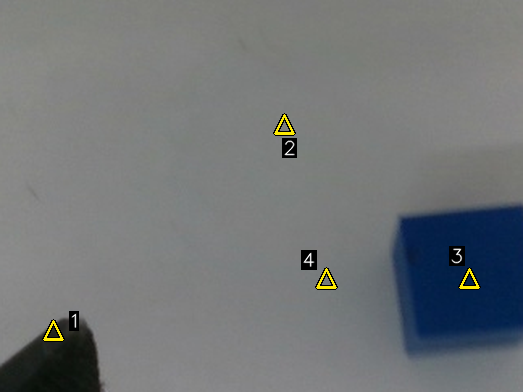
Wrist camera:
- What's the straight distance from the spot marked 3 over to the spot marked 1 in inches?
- 8.2 inches.
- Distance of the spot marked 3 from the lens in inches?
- 11.2 inches.
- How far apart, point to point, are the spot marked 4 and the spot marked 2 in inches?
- 3.2 inches.
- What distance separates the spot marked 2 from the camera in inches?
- 14.6 inches.
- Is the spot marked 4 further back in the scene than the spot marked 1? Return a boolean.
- True
